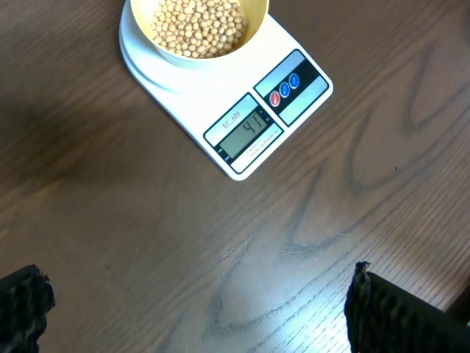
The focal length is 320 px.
1. Shift needed to aim at the blue button seen at (293, 79), excluding any forward motion? Reply in plain English.
That's 0.097 m to the right and 0.016 m up.
2. Given the gripper's current pointing direction, how far ahead of the fingertips is the scale seen at (239, 103)? Reply in plain English.
It's 0.256 m.
3. Report fingertip-to-display seen at (252, 126) range. Reply in plain English.
The gap is 0.253 m.
4. Compared with the jaws, is the scale seen at (239, 103) on the left or the right? Reply in plain English.
It's right for the scale seen at (239, 103).
5. Tool tip moves 0.1 m along its heading. Still short of the blue button seen at (293, 79) afterwards? Answer yes or no.
yes
